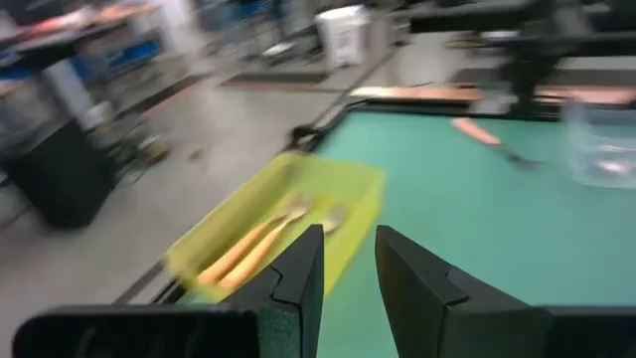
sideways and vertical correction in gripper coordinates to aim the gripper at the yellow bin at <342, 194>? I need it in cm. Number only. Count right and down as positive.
2.2, 13.5
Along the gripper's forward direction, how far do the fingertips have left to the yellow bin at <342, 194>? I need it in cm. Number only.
37.1
